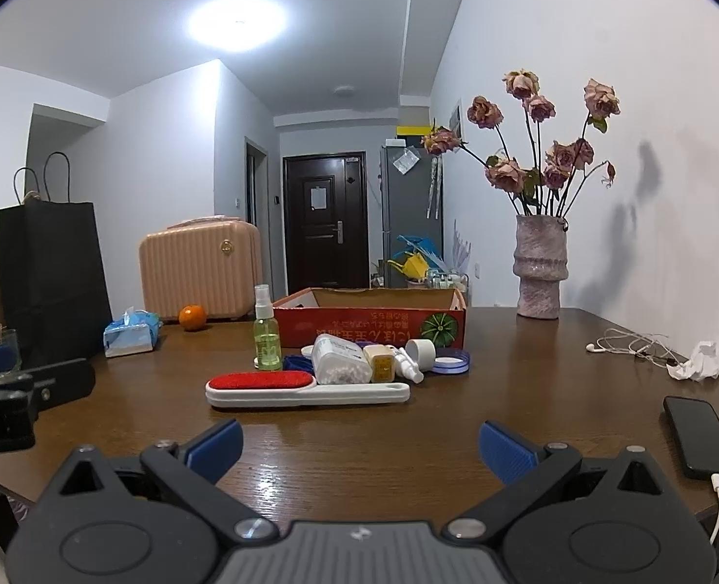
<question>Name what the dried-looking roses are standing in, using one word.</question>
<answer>Vase</answer>
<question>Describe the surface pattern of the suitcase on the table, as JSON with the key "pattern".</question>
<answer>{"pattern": "vertical ridges"}</answer>
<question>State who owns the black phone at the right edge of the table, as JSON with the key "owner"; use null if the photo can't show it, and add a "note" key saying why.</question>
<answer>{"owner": null, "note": "The photo can't show who owns the phone."}</answer>
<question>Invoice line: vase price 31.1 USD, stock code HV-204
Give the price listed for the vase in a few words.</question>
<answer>31.1 USD</answer>
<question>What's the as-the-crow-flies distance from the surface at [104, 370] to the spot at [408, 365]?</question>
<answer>511 mm.</answer>
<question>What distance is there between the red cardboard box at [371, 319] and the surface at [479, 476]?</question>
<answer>341 mm.</answer>
